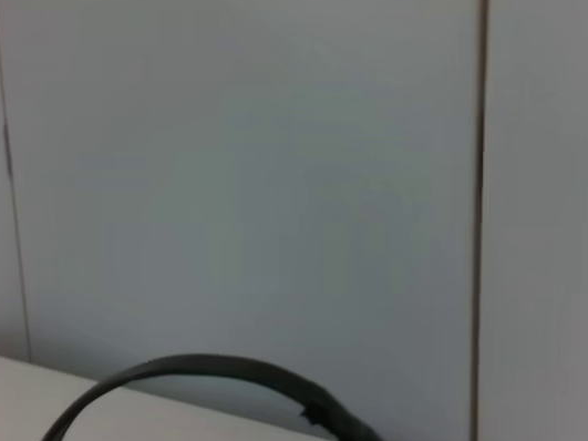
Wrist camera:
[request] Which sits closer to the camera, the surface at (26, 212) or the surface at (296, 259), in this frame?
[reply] surface at (296, 259)
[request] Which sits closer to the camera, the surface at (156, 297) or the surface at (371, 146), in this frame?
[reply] surface at (371, 146)
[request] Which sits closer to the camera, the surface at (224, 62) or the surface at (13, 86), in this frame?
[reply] surface at (224, 62)
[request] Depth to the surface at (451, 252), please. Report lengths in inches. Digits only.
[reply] 15.2
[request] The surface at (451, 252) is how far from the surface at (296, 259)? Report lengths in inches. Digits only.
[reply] 4.2
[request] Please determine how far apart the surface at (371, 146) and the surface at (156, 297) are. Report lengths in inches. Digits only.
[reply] 8.6
